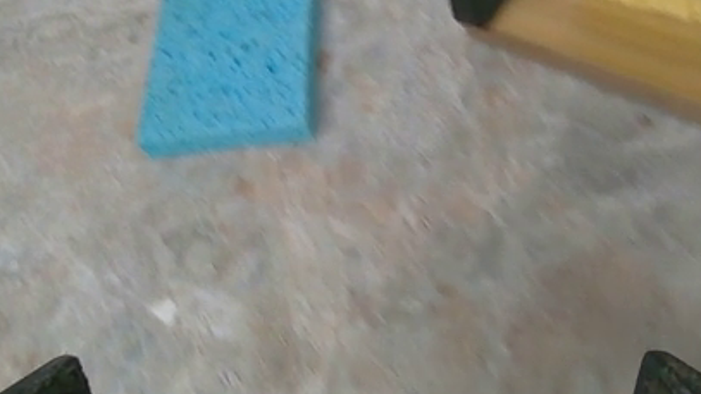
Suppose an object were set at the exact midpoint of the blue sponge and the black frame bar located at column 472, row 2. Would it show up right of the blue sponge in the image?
yes
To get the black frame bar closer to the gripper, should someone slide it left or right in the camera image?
left
